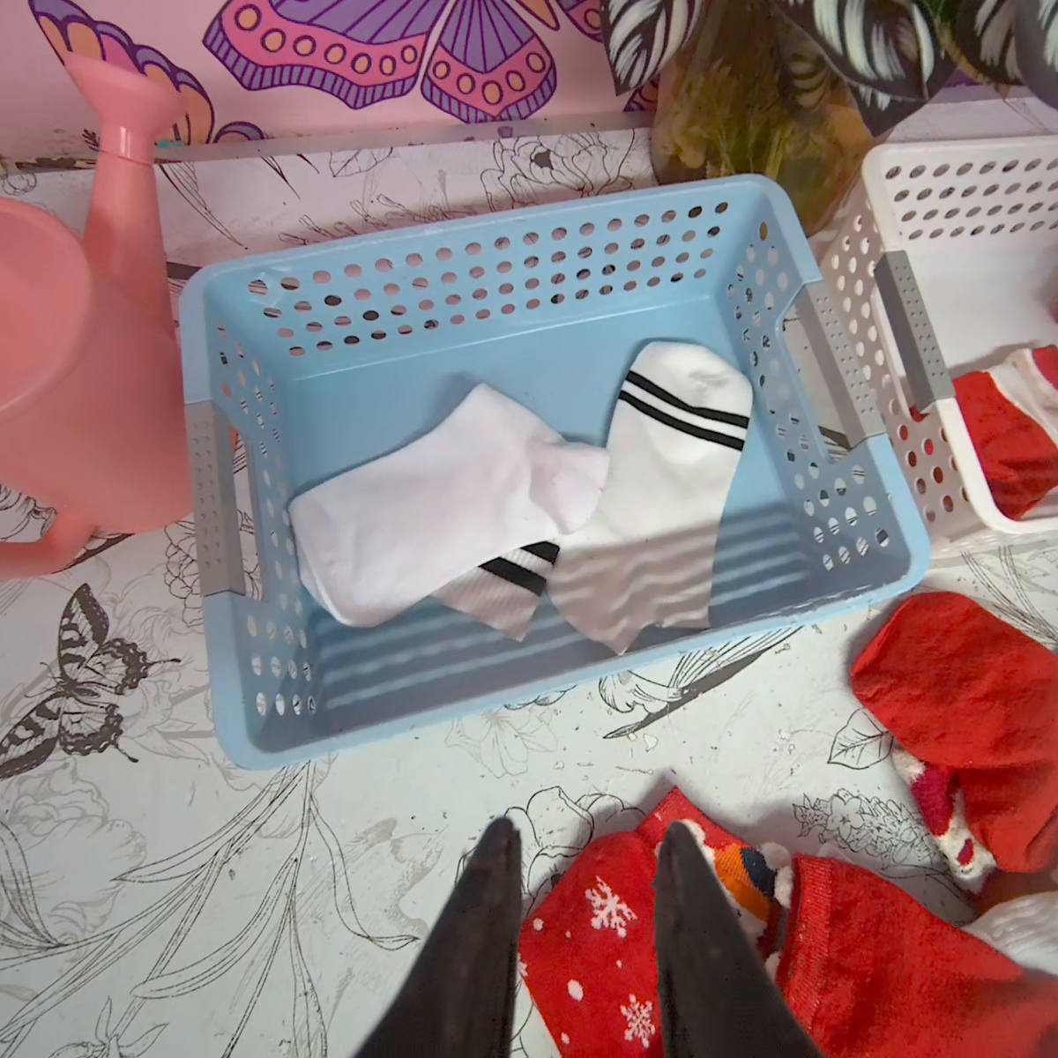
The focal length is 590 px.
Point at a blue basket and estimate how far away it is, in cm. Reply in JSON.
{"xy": [341, 339], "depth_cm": 33.0}
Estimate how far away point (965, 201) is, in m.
0.365
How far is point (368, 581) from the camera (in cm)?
30.2
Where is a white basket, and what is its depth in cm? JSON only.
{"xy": [1000, 214], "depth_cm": 38.2}
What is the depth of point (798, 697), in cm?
31.8
